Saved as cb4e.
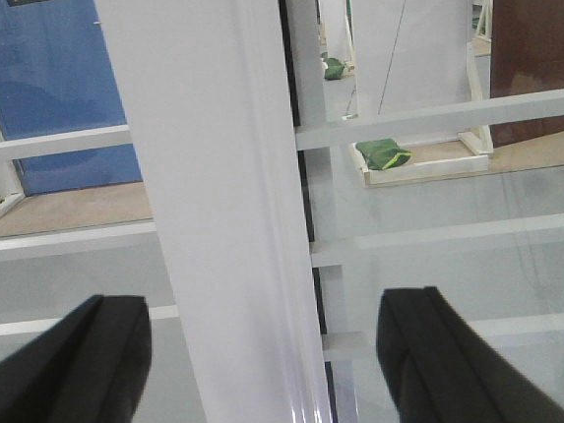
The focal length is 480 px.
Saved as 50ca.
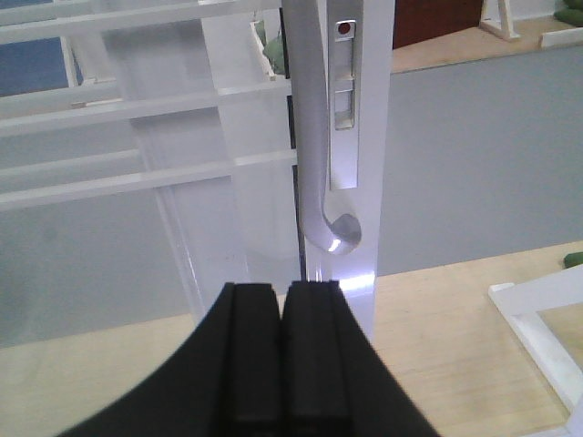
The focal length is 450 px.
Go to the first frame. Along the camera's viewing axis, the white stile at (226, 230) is 258 mm out.
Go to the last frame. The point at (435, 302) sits 1273 mm from the camera.
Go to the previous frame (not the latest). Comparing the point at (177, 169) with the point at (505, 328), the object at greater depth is the point at (505, 328).
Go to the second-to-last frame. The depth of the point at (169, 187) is 248 mm.
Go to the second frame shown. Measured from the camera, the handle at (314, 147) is 346 mm away.
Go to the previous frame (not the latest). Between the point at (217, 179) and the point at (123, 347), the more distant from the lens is the point at (217, 179).
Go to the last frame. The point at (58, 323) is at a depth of 1046 mm.
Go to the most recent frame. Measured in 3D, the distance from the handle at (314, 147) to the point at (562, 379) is 1037 mm.
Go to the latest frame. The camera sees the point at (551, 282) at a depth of 1021 mm.
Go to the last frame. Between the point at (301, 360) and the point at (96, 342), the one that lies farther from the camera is the point at (96, 342).
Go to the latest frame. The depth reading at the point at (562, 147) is 1857 mm.
